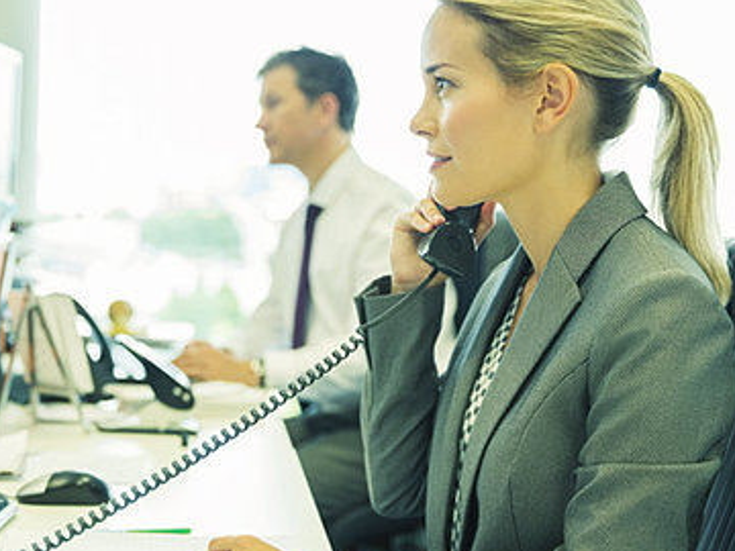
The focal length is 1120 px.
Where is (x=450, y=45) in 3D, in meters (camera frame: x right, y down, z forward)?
(0.09, -0.26, 1.28)

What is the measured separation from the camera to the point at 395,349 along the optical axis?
1.49 m

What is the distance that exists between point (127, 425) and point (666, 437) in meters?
1.09

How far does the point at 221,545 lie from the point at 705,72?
9.89 ft

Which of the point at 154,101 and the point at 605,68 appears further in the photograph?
the point at 154,101

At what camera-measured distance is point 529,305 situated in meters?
1.25

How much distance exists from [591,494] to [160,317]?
9.20 ft

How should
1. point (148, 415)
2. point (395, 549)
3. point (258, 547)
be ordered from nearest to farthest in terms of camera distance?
point (258, 547)
point (148, 415)
point (395, 549)

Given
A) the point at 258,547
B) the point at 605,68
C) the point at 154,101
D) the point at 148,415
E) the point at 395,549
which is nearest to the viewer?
the point at 258,547

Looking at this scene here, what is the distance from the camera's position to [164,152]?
11.9 feet

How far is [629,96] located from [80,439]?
40.4 inches

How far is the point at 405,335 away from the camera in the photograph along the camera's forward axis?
149 cm

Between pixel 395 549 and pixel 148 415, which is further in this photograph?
pixel 395 549

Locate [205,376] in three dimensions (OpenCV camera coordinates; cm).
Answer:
(-34, 21, 231)

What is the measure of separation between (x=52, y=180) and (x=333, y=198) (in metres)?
1.14

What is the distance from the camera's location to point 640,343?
3.54 ft

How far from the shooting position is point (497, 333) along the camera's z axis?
1423 mm

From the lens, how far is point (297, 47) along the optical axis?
323 centimetres

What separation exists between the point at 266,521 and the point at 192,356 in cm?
97

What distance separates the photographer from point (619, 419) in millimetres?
1062

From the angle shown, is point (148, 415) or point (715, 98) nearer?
point (148, 415)

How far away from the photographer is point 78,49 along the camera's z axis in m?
3.59

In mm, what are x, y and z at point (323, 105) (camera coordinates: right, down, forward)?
(-124, -479, 3141)
